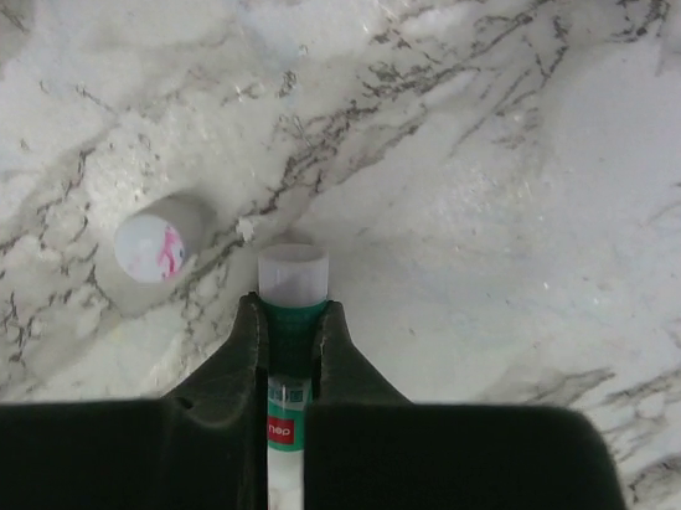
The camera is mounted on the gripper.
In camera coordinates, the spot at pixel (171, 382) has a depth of 165 millimeters.
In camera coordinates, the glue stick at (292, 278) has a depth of 133 millimeters.
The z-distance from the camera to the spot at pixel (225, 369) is 93 millimeters.
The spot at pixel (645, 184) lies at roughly 149 millimeters from the camera.
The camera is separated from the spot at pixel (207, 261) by 152 millimeters.
